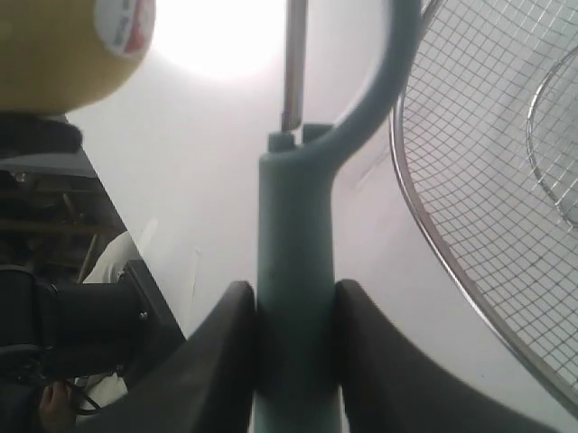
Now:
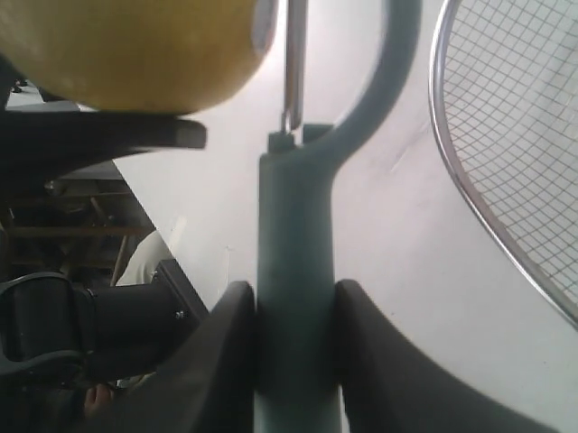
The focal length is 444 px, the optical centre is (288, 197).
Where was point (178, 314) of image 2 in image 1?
[141, 314]
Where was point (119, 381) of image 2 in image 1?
[77, 379]
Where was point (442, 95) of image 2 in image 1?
[401, 120]
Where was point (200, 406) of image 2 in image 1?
on the gripper
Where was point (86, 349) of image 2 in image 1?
[46, 344]
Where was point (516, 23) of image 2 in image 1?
[473, 60]
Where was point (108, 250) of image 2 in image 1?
[77, 248]
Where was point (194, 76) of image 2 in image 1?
moved
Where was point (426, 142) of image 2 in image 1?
[389, 163]
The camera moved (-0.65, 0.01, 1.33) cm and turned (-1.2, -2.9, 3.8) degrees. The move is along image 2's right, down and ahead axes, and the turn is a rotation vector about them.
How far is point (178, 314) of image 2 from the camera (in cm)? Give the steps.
Same point in image 1: (141, 314)
Lens distortion: small
With the camera's turn undone = (141, 314) rotated by (1.2, 2.9, -3.8) degrees = (174, 311)
Disparity in x = 174 - 178 = -4 px, too small to triangulate
Depth by eye: about 46.6 cm
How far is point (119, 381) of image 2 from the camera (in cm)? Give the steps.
Same point in image 1: (77, 379)
Lens distortion: small
With the camera's turn undone = (77, 379) rotated by (1.2, 2.9, -3.8) degrees = (117, 377)
Disparity in y = 377 - 381 = -4 px, too small to triangulate
Depth by eye: about 45.8 cm
